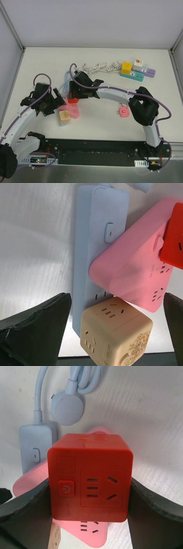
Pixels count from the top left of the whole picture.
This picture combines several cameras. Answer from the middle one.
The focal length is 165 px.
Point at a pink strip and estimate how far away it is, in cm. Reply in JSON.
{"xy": [133, 270], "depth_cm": 15.8}
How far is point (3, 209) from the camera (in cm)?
14.6
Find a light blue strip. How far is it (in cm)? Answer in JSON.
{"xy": [93, 240], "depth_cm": 15.3}
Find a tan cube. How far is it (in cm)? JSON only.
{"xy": [116, 333], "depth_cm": 14.9}
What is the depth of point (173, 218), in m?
0.156
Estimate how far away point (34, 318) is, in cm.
8.8
